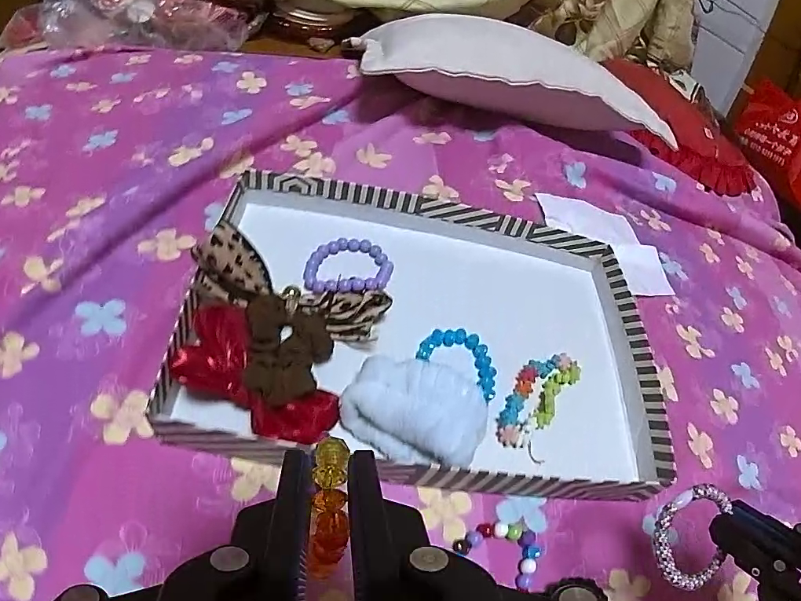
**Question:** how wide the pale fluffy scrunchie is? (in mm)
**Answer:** About 60 mm

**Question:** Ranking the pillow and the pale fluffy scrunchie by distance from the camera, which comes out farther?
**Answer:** The pillow

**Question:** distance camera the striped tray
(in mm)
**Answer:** About 328 mm

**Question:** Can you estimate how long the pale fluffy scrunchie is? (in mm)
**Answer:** About 85 mm

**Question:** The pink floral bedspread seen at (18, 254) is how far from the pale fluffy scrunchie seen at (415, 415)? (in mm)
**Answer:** About 321 mm

